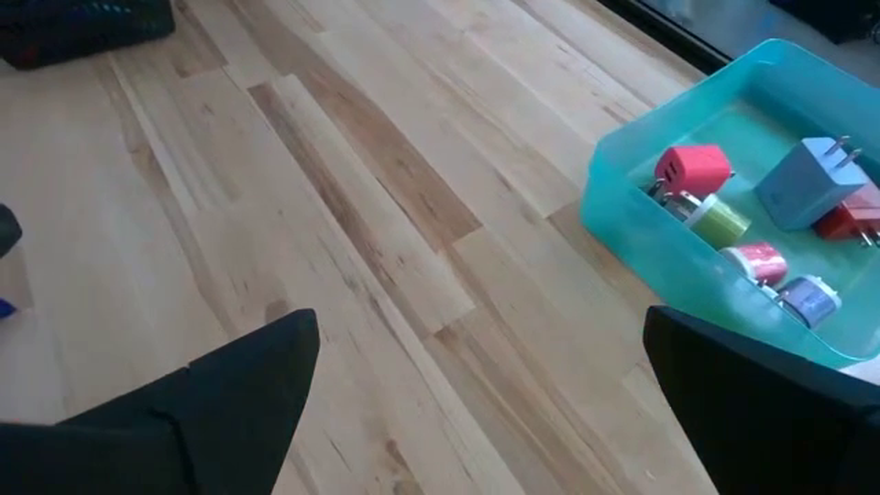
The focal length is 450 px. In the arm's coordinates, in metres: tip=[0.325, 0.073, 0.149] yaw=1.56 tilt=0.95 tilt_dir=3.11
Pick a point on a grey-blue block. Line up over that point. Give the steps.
Grey-blue block: pixel (817, 176)
Where the gripper would land: (459, 446)
Error right in the picture ≈ 0.256 m
Error up in the picture ≈ 0.176 m
Picture right, in the arm's axes = (cos(yaw), sin(yaw)) = (cos(1.56), sin(1.56)) = (0.011, 1.000)
Picture up, in the arm's axes = (-sin(yaw), cos(yaw)) = (-1.000, 0.011)
Move = error right · picture right + error up · picture up = 0.256 · (0.011, 1.000) + 0.176 · (-1.000, 0.011) = (-0.173, 0.258) m
New position = tip + move = (0.325, 0.073) + (-0.173, 0.258) = (0.152, 0.331) m
Length of the move = √((-0.173)² + 0.258²) = 0.311 m
Lined up before moving (within 0.02 m)? 0.311 ≥ 0.02, so no
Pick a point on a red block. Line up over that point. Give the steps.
Red block: pixel (695, 171)
Where the gripper would land: (459, 446)
Error right in the picture ≈ 0.176 m
Error up in the picture ≈ 0.189 m
Picture right, in the arm's axes = (cos(yaw), sin(yaw)) = (cos(1.56), sin(1.56)) = (0.011, 1.000)
Picture up, in the arm's axes = (-sin(yaw), cos(yaw)) = (-1.000, 0.011)
Move = error right · picture right + error up · picture up = 0.176 · (0.011, 1.000) + 0.189 · (-1.000, 0.011) = (-0.187, 0.178) m
New position = tip + move = (0.325, 0.073) + (-0.187, 0.178) = (0.138, 0.251) m
Length of the move = √((-0.187)² + 0.178²) = 0.258 m
Lined up before moving (within 0.02 m)? 0.258 ≥ 0.02, so no
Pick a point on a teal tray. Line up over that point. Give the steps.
Teal tray: pixel (780, 98)
Where the gripper would land: (459, 446)
Error right in the picture ≈ 0.298 m
Error up in the picture ≈ 0.299 m
Picture right, in the arm's axes = (cos(yaw), sin(yaw)) = (cos(1.56), sin(1.56)) = (0.011, 1.000)
Picture up, in the arm's axes = (-sin(yaw), cos(yaw)) = (-1.000, 0.011)
Move = error right · picture right + error up · picture up = 0.298 · (0.011, 1.000) + 0.299 · (-1.000, 0.011) = (-0.296, 0.301) m
New position = tip + move = (0.325, 0.073) + (-0.296, 0.301) = (0.029, 0.374) m
Length of the move = √((-0.296)² + 0.301²) = 0.422 m
Lined up before moving (within 0.02 m)? 0.422 ≥ 0.02, so no
